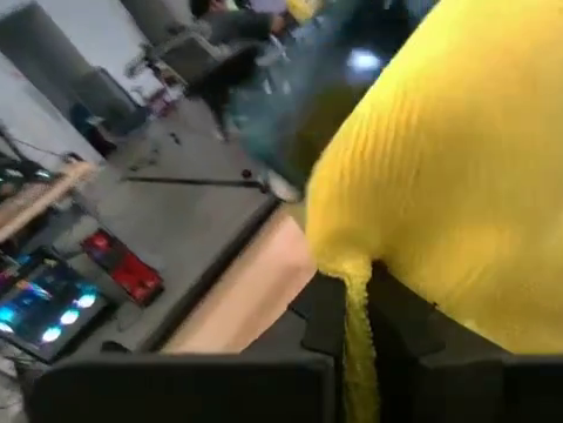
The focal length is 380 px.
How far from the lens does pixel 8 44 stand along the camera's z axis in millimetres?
3612

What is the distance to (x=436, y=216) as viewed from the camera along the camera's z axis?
0.321 ft

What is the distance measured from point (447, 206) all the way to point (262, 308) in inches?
14.95

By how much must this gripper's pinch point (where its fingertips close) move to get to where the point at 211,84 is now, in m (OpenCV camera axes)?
(-0.079, -0.129, 0.223)

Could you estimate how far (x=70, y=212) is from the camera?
228.9 cm

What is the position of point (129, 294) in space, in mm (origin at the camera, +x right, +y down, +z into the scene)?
(-807, 444, 2104)

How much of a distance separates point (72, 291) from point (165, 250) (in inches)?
22.87

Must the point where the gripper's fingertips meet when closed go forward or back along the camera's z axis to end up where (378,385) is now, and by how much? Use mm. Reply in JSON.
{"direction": "back", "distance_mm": 31}

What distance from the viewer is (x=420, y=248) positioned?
0.099m

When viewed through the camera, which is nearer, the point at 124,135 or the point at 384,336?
the point at 384,336

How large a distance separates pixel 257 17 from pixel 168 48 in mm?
561

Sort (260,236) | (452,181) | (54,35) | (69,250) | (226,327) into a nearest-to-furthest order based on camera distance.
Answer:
(452,181) → (226,327) → (260,236) → (69,250) → (54,35)

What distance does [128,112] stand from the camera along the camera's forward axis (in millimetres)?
4092

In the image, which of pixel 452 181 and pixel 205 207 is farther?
pixel 205 207

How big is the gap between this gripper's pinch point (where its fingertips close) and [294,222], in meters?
0.448

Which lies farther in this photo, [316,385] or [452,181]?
[452,181]

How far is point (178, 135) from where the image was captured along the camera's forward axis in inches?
181.52

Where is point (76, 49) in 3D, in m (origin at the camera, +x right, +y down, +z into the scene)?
(-1.951, -1.546, 3.828)

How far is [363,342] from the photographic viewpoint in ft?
0.263

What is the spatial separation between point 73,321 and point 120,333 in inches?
11.97

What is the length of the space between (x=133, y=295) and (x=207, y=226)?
67.5cm

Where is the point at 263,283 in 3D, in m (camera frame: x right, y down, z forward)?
(-0.022, 0.092, 0.488)

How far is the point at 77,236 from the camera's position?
2.366 metres

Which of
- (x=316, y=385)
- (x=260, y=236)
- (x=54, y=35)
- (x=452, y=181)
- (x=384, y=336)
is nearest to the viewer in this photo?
(x=316, y=385)

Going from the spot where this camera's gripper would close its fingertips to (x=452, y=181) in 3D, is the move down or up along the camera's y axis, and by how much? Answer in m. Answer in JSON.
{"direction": "up", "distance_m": 0.028}

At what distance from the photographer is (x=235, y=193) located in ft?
9.119

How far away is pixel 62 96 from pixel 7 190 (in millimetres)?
1989
